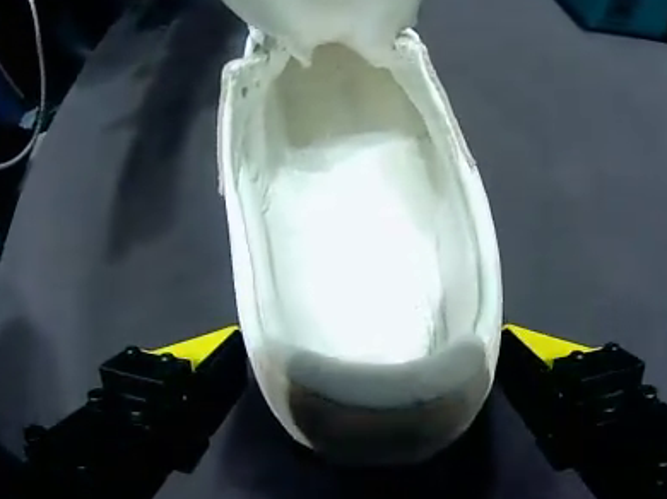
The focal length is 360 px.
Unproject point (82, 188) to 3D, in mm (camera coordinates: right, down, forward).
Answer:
(-217, -43, 254)

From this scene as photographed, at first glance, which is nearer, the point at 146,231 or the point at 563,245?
the point at 563,245

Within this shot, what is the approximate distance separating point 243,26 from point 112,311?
294 mm

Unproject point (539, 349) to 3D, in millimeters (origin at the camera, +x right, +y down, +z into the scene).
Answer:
(56, 30, 87)

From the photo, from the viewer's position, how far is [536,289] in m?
0.175

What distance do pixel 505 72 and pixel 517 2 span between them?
0.142 m

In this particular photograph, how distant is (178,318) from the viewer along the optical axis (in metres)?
0.198

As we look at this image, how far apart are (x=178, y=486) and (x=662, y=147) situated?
41.2 cm

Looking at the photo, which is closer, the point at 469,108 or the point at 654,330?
the point at 654,330

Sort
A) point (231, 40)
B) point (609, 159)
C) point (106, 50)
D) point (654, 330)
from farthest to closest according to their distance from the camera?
point (106, 50), point (231, 40), point (609, 159), point (654, 330)

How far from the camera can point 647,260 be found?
0.544 ft

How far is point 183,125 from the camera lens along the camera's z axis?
0.860 feet

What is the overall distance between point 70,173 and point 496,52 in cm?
39.8

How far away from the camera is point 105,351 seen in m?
0.196

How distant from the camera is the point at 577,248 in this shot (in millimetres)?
179

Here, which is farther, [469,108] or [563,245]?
[469,108]

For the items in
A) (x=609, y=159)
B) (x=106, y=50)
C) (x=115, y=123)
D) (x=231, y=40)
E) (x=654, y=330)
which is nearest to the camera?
(x=654, y=330)

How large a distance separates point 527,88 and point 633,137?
99 mm

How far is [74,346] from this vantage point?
199 mm

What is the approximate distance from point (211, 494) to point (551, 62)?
0.401 m

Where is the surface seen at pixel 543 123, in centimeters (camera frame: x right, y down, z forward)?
(15.0, -8.7, 21.7)

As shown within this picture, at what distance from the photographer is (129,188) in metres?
0.244

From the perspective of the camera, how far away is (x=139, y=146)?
0.261 m
